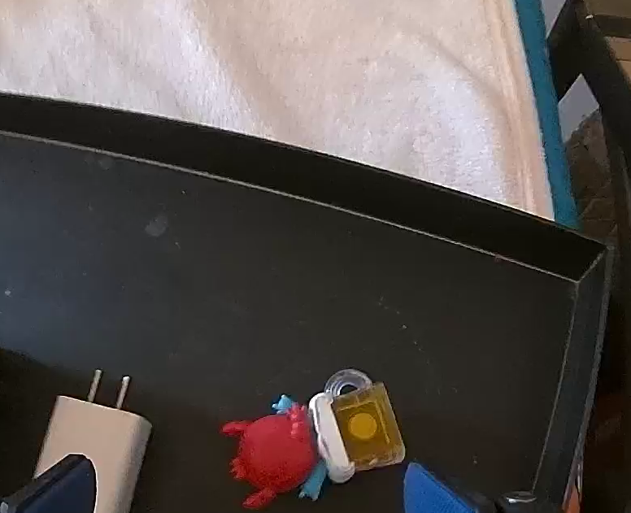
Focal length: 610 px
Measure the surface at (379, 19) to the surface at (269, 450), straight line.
~0.236 meters

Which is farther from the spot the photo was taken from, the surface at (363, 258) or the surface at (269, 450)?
The surface at (363, 258)

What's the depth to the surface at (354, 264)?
~0.254 meters

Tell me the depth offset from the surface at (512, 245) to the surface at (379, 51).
~0.062 meters

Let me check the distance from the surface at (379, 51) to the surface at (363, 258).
~0.121 meters

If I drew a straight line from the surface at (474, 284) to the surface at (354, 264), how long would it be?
~0.051 meters

